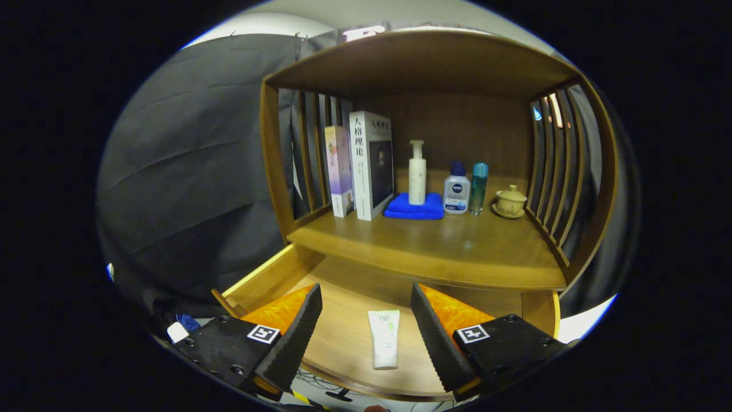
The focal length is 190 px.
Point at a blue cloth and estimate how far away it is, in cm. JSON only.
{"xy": [400, 210], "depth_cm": 41.9}
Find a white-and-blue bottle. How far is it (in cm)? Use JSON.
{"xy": [456, 196], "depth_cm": 39.4}
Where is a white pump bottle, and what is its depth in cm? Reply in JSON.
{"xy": [418, 163], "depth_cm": 41.9}
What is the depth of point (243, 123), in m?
0.68
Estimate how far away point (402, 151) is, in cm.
51.1
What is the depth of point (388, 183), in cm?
48.1
